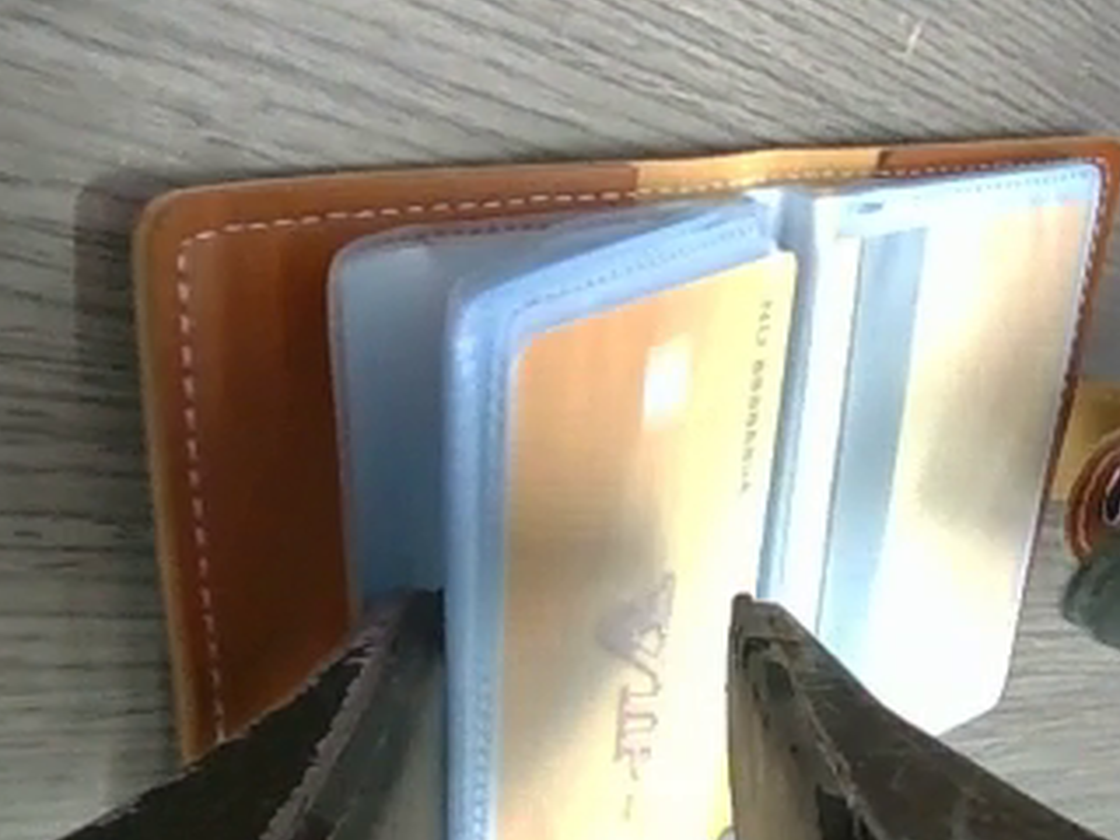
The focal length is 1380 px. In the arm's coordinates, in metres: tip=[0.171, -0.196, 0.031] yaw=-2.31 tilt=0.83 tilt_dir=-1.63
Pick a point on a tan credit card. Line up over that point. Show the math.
Tan credit card: pixel (642, 425)
Spot straight below the gripper: (588, 634)
Error right in the image: about 0.006 m
Error up in the image: about 0.023 m
Image right, in the arm's axes = (cos(yaw), sin(yaw)) = (cos(-2.31), sin(-2.31)) = (-0.674, -0.739)
Image up, in the arm's axes = (-sin(yaw), cos(yaw)) = (0.739, -0.674)
Move = error right * image right + error up * image up = 0.006 * (-0.674, -0.739) + 0.023 * (0.739, -0.674) = (0.013, -0.020) m
New position = tip + move = (0.171, -0.196) + (0.013, -0.020) = (0.184, -0.216) m
Distance to move = sqrt(0.013^2 + (-0.020)^2) = 0.024 m
Already lined up (within 0.02 m)? 0.024 >= 0.02, so no
